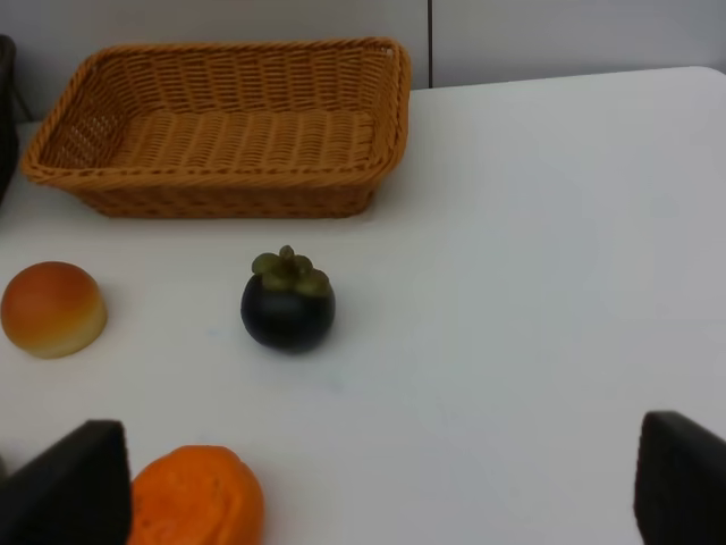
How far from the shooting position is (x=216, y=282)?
0.516 meters

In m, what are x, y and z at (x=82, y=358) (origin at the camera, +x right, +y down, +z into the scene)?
(-0.193, 0.056, 0.477)

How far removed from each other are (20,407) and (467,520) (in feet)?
0.970

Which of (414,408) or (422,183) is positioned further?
(422,183)

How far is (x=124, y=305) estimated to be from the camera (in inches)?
19.97

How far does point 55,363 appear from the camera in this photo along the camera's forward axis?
47.5 cm

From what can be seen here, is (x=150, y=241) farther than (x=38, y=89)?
No

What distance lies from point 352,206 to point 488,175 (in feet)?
0.402

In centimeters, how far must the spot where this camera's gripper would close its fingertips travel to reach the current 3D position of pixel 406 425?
30.4

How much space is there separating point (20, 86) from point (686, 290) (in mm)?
659

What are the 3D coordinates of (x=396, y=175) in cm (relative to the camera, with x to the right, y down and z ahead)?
(3.1, -8.7, 58.3)

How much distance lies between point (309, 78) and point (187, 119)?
12.6 centimetres

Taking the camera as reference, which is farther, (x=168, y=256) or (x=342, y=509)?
(x=168, y=256)

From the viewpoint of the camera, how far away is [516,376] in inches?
17.09

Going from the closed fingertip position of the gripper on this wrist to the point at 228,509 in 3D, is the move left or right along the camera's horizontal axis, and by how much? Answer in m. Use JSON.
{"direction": "left", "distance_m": 0.070}

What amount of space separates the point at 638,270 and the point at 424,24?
33.0 centimetres

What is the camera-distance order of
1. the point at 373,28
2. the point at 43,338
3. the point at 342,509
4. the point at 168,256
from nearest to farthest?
the point at 342,509 → the point at 43,338 → the point at 168,256 → the point at 373,28

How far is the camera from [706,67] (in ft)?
2.151

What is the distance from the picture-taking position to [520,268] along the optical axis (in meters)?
0.497

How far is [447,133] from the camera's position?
619 millimetres

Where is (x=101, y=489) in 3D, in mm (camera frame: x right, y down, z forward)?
(-40, 33, 107)

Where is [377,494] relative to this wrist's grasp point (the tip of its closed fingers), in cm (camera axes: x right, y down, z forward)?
(0.5, 9.2, 26.8)

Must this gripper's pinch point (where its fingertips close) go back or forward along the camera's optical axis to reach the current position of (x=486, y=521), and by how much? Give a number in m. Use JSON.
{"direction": "forward", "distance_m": 0.253}

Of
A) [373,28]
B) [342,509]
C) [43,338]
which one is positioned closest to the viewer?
[342,509]

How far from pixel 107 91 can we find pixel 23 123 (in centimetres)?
15.6

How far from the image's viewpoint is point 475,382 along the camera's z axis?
433mm

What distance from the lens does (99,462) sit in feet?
0.348
